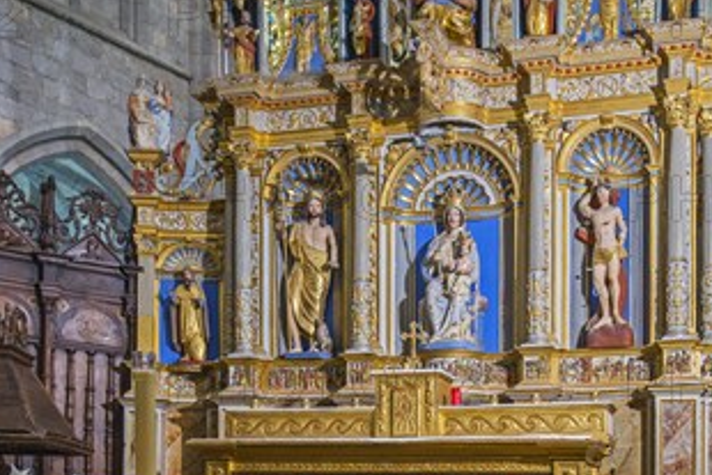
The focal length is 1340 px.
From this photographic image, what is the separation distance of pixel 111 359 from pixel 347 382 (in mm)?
3210

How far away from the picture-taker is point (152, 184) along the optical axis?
1307 cm

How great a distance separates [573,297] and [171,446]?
4.06m

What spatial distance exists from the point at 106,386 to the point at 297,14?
4.33 meters

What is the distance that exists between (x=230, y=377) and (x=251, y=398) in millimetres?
348

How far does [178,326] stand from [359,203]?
86.2 inches

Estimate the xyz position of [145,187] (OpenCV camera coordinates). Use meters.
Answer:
(-2.04, -0.49, 13.03)

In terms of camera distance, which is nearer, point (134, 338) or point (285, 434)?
point (285, 434)

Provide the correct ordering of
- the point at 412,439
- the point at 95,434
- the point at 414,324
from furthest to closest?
1. the point at 95,434
2. the point at 414,324
3. the point at 412,439

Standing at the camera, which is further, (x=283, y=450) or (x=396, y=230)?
(x=396, y=230)

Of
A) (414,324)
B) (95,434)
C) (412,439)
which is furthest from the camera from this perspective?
(95,434)

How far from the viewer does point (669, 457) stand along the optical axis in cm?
1089

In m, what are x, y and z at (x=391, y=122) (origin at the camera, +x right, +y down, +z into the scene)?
(0.33, -1.06, 12.31)

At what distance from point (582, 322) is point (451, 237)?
4.52 ft

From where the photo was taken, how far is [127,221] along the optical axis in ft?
49.6

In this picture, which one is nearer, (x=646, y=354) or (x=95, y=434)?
(x=646, y=354)

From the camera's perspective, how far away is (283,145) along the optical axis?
12.7 metres

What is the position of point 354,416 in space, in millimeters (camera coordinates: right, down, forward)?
(-8, 1384, 10301)

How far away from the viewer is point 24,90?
1883 cm

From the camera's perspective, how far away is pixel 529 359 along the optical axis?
11431mm

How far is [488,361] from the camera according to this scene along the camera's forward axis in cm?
1177

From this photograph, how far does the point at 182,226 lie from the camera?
513 inches

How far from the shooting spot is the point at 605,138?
38.8 feet
